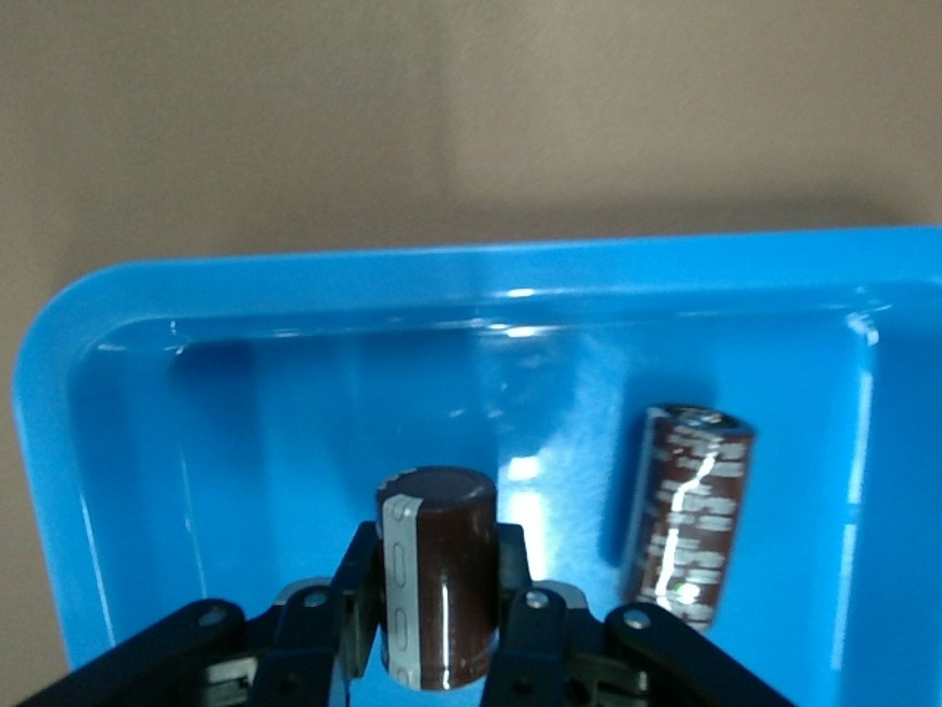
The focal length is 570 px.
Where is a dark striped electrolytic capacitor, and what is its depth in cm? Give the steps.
Location: (436, 511)
Endpoints: (384, 581), (496, 576)
Size in pixels = √((496 − 384)² + (581 − 576)²) = 112 px
Physical size ≈ 2.6 cm
Depth = focal length × physical size ÷ size in pixels = 570 × 2.6 ÷ 112 = 13.2 cm
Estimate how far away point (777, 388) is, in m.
0.18
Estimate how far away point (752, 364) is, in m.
0.17
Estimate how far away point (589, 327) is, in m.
0.17
